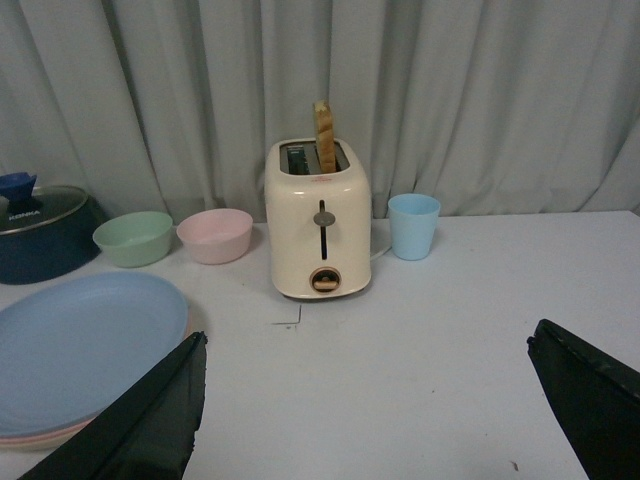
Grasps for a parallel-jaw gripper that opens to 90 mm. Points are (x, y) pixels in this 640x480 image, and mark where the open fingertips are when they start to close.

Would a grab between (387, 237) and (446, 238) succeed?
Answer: No

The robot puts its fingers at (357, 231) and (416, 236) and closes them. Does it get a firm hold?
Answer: No

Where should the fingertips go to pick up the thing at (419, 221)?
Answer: [[381, 227], [441, 234]]

